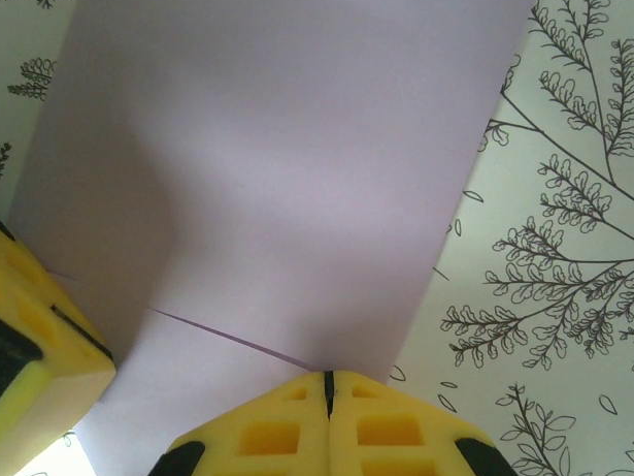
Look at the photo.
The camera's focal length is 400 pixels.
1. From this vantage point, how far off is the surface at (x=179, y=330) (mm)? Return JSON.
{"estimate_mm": 96}
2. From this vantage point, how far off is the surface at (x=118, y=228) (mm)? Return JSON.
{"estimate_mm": 96}
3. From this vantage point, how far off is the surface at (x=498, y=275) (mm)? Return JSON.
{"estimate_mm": 93}
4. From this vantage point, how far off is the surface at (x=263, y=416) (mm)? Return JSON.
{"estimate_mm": 70}
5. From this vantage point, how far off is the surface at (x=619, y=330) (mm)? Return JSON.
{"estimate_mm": 92}
